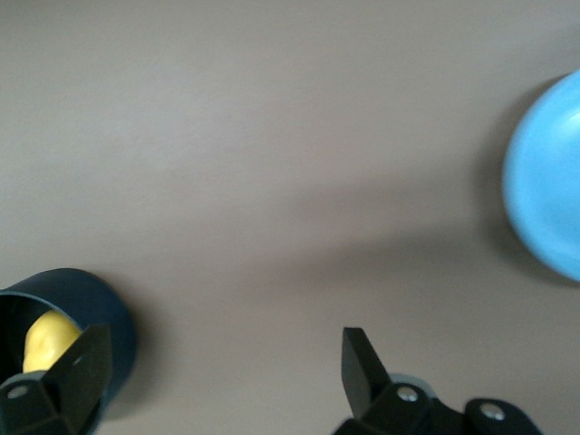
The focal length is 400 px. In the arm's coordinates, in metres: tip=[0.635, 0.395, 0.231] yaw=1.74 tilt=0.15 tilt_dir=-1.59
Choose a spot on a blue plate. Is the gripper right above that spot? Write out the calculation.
Blue plate: pixel (542, 159)
Where the gripper would land: (279, 229)
Error right in the picture ≈ 0.237 m
Error up in the picture ≈ 0.068 m
Picture right, in the arm's axes = (cos(yaw), sin(yaw)) = (cos(1.74), sin(1.74)) = (-0.168, 0.986)
Picture up, in the arm's axes = (-sin(yaw), cos(yaw)) = (-0.986, -0.168)
Move = error right * picture right + error up * picture up = 0.237 * (-0.168, 0.986) + 0.068 * (-0.986, -0.168) = (-0.107, 0.222) m
Goal = tip + move = (0.635, 0.395) + (-0.107, 0.222) = (0.528, 0.617) m
Distance to move = sqrt((-0.107)^2 + 0.222^2) = 0.246 m
Lined up (within 0.02 m)? 0.246 >= 0.02, so no
